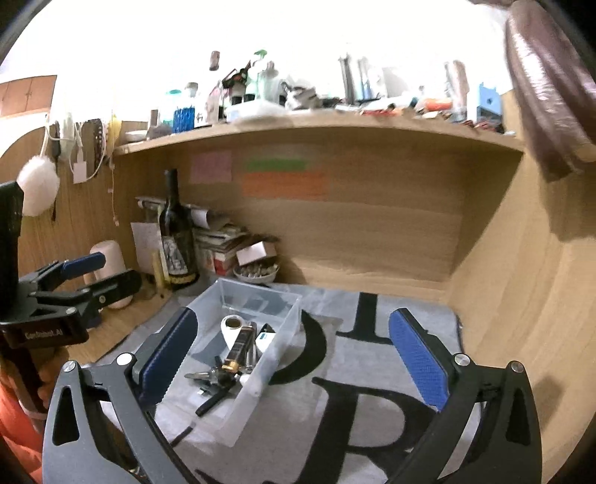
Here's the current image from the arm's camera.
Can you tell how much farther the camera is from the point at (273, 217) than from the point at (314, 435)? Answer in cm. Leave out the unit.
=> 34.8
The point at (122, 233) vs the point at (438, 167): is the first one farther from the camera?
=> Yep.
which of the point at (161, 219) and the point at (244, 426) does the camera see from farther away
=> point at (161, 219)
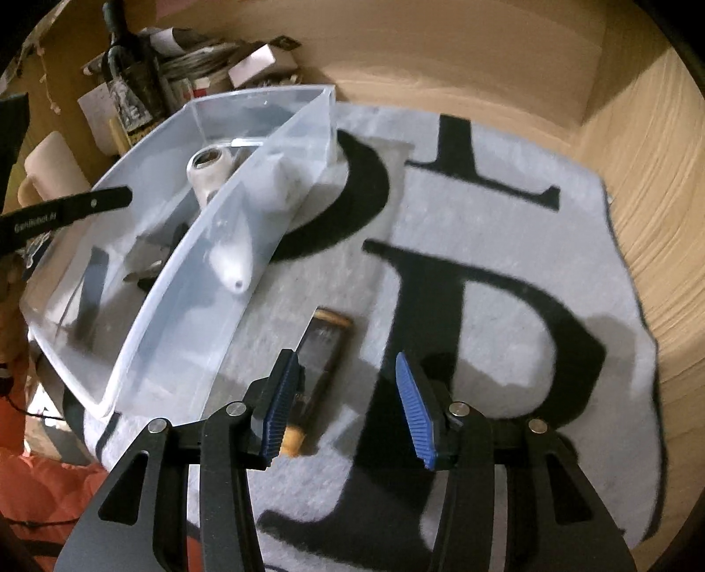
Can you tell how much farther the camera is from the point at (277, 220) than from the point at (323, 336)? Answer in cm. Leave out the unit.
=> 3.4
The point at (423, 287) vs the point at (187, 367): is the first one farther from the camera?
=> Yep.
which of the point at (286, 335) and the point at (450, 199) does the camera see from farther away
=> point at (450, 199)
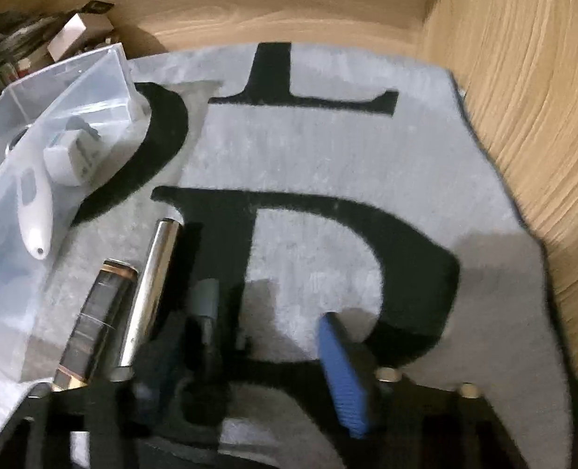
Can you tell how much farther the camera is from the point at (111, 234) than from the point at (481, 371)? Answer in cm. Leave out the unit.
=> 4.2
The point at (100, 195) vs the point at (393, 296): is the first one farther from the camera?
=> Yep.
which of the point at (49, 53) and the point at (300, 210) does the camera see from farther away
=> point at (49, 53)
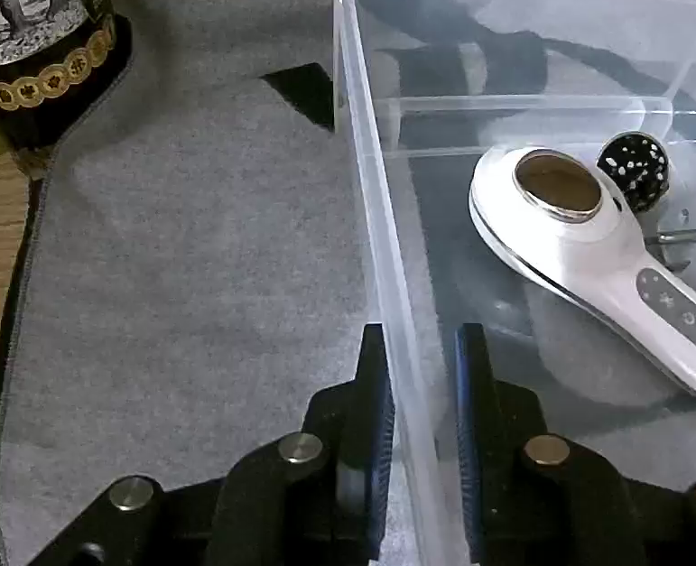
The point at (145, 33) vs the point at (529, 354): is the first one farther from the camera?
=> Yep.
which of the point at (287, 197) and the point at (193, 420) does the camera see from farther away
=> point at (287, 197)
